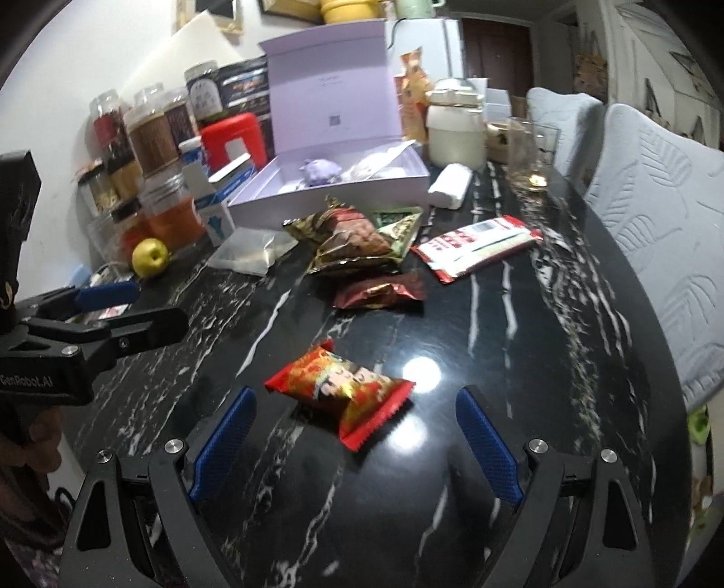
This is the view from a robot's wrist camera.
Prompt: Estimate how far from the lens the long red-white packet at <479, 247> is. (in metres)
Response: The camera is 0.234 m from the long red-white packet at <479, 247>.

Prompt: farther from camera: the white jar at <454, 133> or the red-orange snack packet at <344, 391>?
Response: Looks like the white jar.

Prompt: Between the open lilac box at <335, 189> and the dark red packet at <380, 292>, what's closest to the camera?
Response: That's the dark red packet.

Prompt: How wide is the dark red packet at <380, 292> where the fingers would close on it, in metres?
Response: Maybe 0.025 m.

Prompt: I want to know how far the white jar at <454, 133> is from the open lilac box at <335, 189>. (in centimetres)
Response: Straight line: 24.6 cm.

